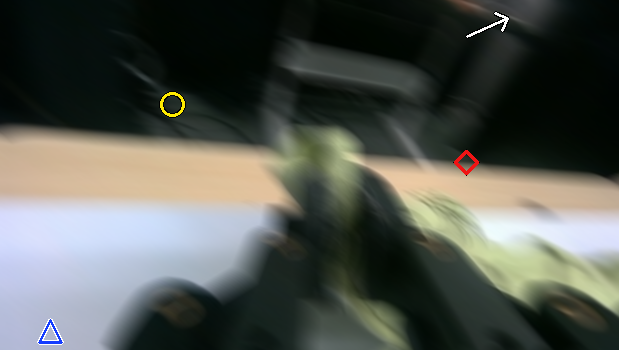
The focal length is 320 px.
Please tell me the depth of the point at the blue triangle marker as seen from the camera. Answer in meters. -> Roughly 0.15 m.
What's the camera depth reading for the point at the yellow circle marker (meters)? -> Roughly 1.49 m.
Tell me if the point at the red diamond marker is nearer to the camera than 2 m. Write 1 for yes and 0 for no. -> 1
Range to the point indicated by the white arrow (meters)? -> Roughly 1.13 m.
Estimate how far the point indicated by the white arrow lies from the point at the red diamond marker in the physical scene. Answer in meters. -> Roughly 0.78 m.
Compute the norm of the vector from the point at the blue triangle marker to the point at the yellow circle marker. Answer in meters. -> Roughly 1.50 m.
